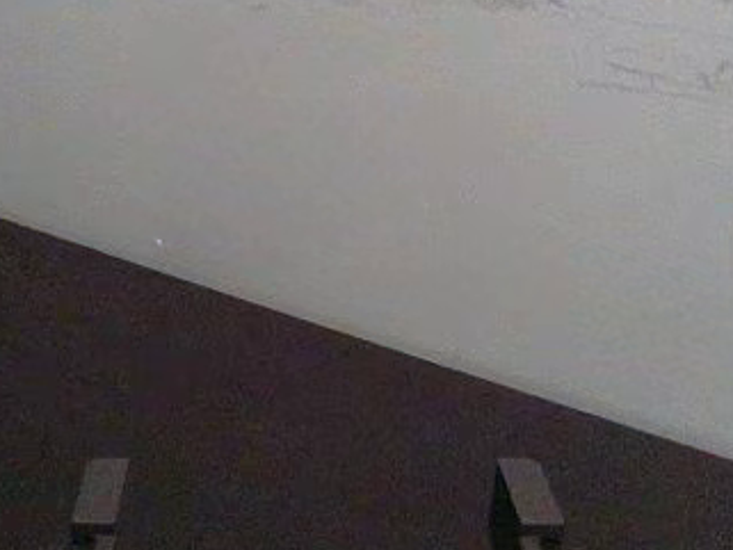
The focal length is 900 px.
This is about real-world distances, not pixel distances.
range pixel [231, 455] to pixel [188, 505]:
2.8 cm
range to pixel [286, 28]:
36.4 cm
distance pixel [286, 28] to pixel [713, 313]:
20.3 cm
camera range to pixel [439, 106]:
36.0 cm
farther item, pixel [713, 313] vs pixel [110, 279]:
pixel [110, 279]
camera-to-pixel [179, 453] distance:
34.3 cm
pixel [188, 505] z distance from camera:
32.5 cm
